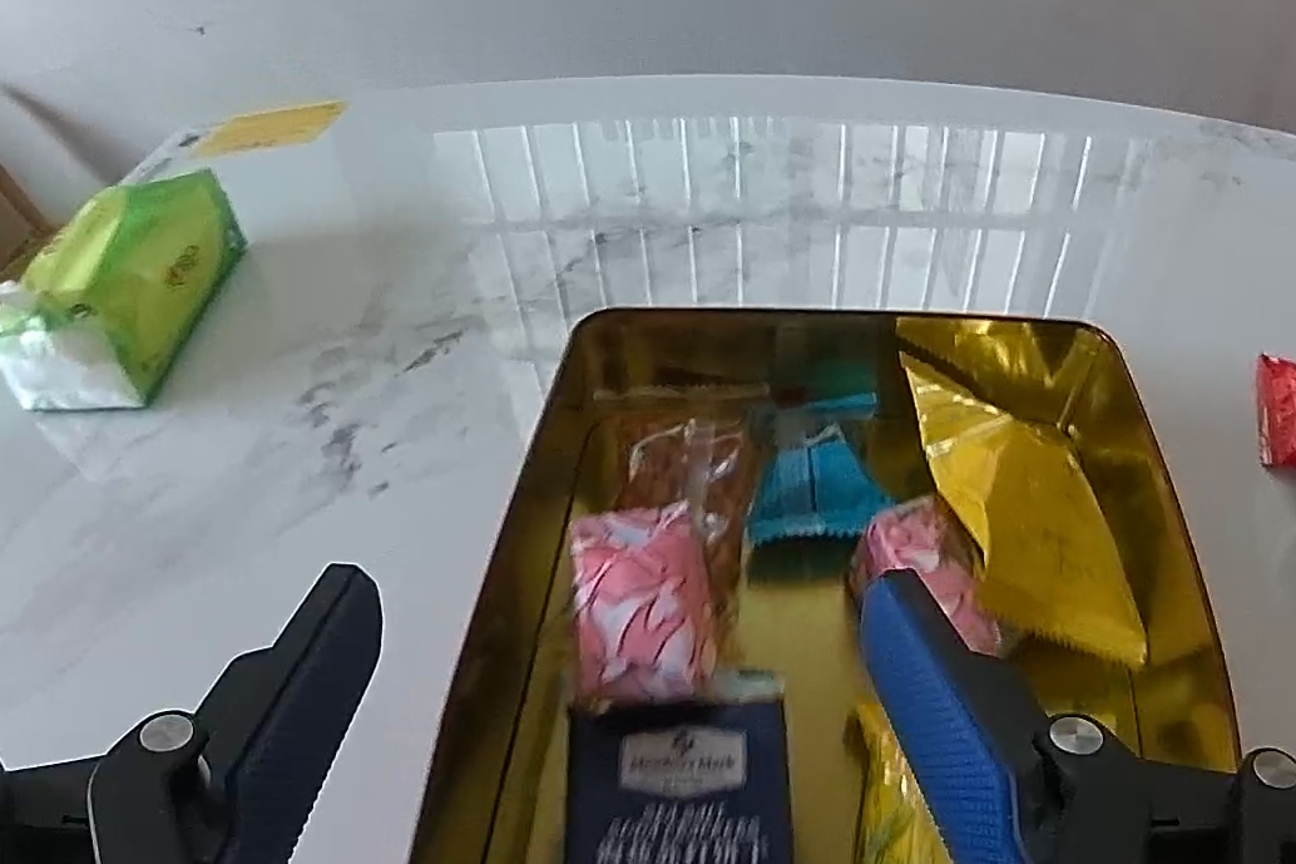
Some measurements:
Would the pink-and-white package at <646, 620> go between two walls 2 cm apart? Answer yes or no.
no

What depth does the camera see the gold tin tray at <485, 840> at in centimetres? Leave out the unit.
16.1

